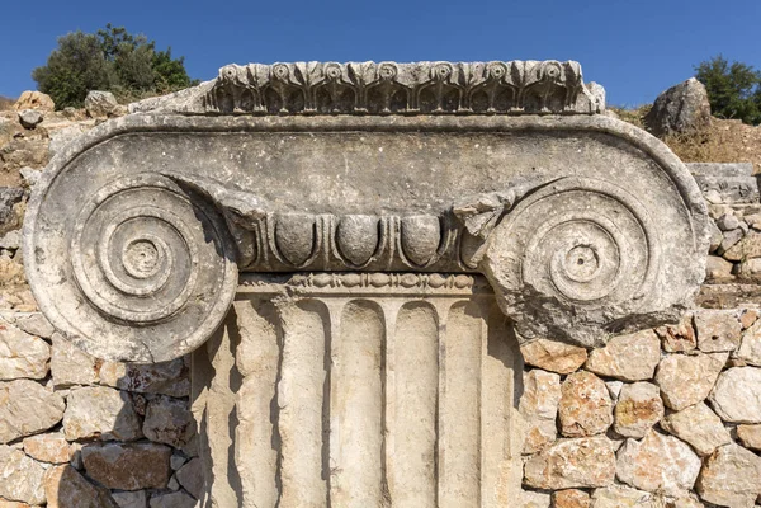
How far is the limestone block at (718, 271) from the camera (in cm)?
500.4
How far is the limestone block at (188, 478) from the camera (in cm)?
345.1
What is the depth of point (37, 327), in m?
3.617
